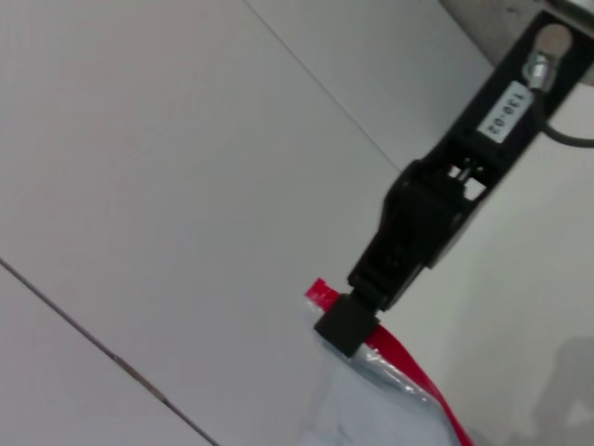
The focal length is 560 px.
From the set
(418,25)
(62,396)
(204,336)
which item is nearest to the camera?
(62,396)

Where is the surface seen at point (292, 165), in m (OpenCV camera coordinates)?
(0.002, -0.072, 0.681)

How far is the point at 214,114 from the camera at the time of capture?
2.077 feet

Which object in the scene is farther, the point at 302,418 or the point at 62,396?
the point at 302,418

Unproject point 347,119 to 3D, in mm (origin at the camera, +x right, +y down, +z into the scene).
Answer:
(78, -147, 782)

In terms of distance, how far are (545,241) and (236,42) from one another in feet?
1.39

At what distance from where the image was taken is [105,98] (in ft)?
1.81

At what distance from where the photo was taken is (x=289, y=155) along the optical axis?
0.68 metres

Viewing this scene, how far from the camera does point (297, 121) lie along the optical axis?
71.6 centimetres

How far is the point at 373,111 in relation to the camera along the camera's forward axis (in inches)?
32.25

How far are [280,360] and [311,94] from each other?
1.189 feet

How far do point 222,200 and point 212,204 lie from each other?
15 mm

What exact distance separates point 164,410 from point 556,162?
20.81 inches

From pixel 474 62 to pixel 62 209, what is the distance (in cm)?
85.3

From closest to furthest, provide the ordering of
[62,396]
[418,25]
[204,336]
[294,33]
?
[62,396] < [204,336] < [294,33] < [418,25]

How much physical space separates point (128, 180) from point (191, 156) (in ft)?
0.27

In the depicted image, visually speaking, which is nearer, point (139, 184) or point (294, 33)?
point (139, 184)

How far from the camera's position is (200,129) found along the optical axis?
24.08 inches

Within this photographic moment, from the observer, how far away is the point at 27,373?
1.384ft

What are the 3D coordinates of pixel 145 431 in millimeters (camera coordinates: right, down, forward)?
(-117, 166, 459)

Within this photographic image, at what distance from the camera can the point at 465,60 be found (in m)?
1.05

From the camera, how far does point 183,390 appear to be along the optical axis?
49.3cm
